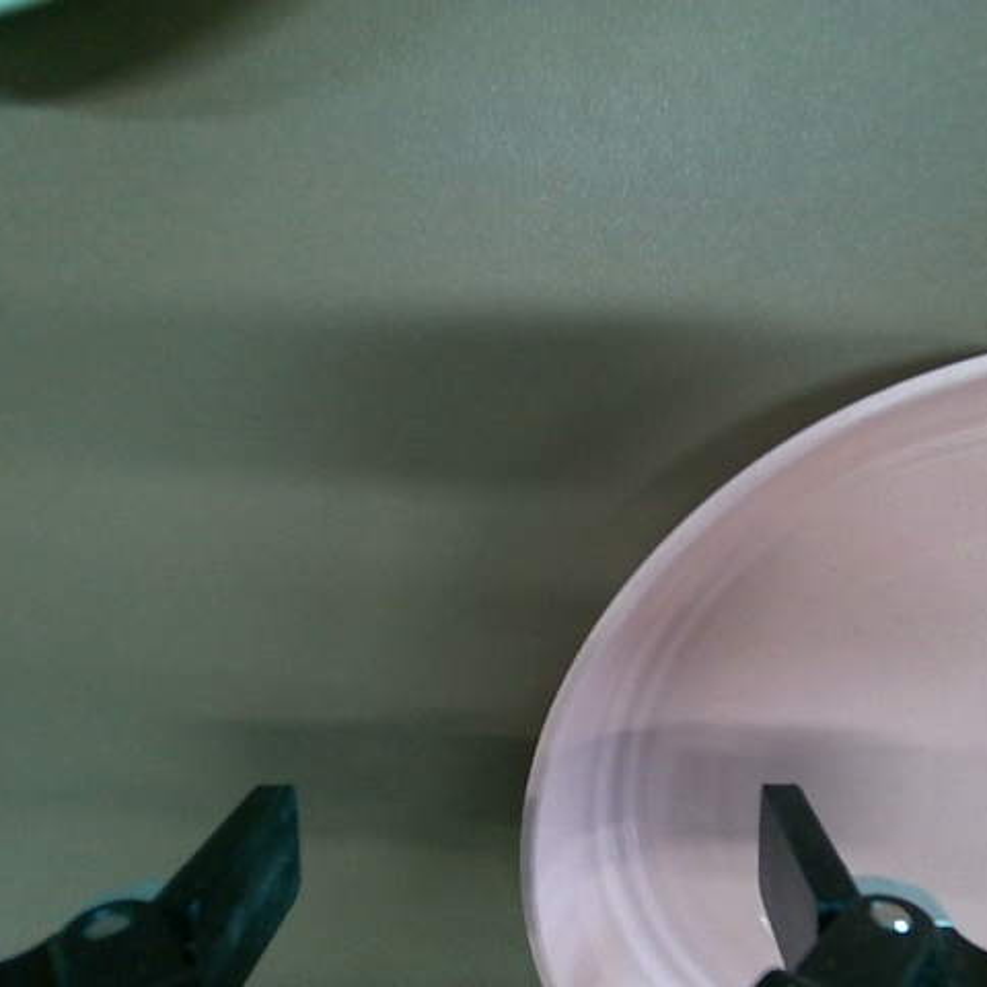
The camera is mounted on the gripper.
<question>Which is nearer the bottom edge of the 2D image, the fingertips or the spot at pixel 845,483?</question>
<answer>the fingertips</answer>
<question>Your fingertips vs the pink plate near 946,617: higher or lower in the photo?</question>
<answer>lower</answer>
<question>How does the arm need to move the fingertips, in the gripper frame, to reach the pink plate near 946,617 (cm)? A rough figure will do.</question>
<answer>8 centimeters to the right, 4 centimeters up, 1 centimeter back</answer>
